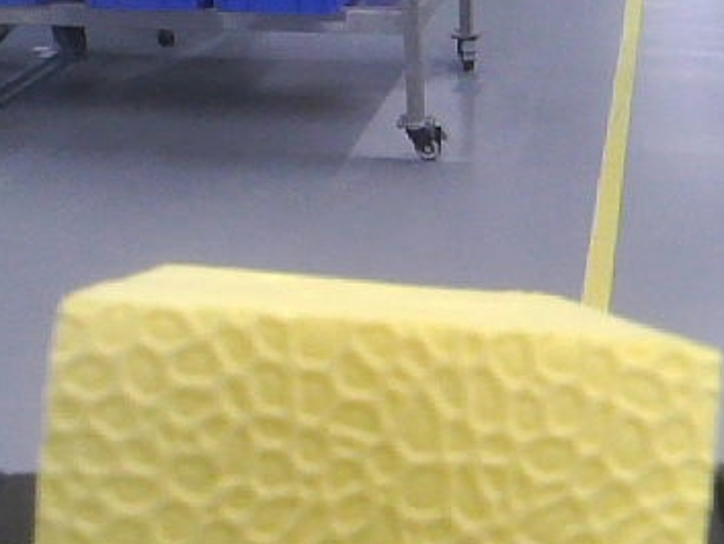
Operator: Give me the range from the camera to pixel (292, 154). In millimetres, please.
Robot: 2707 millimetres.
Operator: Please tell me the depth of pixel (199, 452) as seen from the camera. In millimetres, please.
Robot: 77 millimetres.
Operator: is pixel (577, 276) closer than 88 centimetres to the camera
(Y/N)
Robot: N.
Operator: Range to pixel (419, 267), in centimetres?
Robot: 216.7 centimetres.
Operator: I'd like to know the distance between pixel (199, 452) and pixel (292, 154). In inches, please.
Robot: 104.6 inches.
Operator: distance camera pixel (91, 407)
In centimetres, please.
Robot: 7.8 centimetres.
